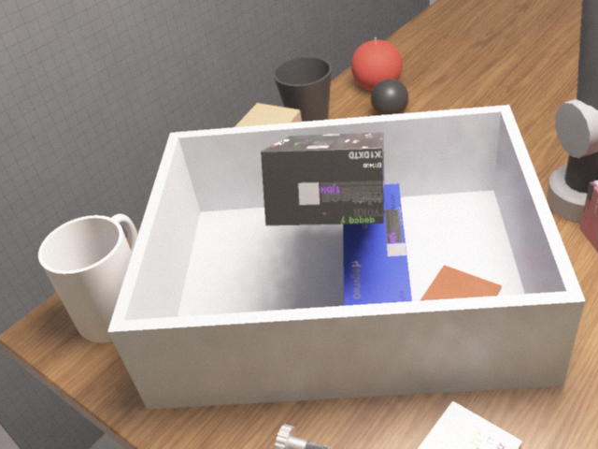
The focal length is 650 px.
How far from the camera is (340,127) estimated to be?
76.1 centimetres

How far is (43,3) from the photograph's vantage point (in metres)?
1.022

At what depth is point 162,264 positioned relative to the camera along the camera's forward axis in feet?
2.252

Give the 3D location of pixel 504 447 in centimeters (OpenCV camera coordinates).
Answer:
(17.1, 18.6, 53.7)

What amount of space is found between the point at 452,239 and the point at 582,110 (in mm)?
201

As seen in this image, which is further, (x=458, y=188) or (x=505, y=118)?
(x=458, y=188)

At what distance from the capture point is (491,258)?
28.74 inches

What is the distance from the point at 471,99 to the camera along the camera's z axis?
3.221 feet

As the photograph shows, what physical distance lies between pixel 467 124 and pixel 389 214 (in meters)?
0.153

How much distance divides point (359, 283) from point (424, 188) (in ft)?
0.766

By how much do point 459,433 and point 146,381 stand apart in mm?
287

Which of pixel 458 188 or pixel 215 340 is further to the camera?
pixel 458 188

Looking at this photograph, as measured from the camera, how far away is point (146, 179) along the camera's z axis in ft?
4.307

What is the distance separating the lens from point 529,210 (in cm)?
64.1

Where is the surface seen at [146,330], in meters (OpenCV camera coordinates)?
(-0.130, 0.090, 0.564)

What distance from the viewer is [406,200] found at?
822 millimetres

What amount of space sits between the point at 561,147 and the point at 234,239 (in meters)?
0.455

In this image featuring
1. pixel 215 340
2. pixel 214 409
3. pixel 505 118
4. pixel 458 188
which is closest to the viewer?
pixel 215 340

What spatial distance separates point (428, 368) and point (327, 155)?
0.701 feet

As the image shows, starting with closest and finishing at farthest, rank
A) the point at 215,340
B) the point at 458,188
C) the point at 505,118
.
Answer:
the point at 215,340, the point at 505,118, the point at 458,188

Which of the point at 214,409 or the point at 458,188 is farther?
the point at 458,188

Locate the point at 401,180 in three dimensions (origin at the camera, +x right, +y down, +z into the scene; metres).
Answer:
(0.128, -0.055, 0.810)

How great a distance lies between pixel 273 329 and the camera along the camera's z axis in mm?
558
